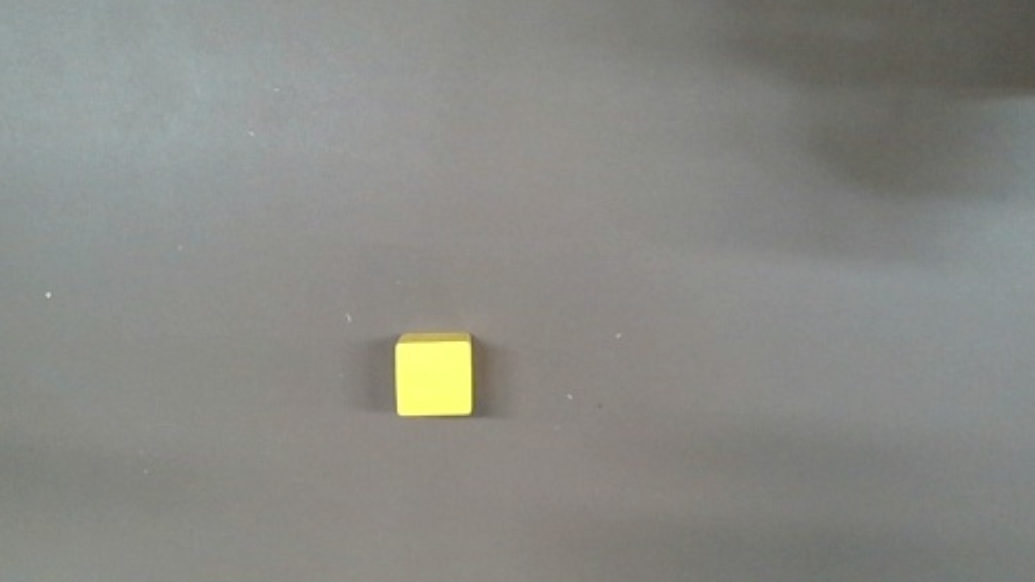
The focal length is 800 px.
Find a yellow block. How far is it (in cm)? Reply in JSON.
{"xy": [433, 360], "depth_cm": 52.3}
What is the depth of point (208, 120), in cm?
55.1
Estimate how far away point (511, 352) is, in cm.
56.8
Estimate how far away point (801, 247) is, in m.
0.55
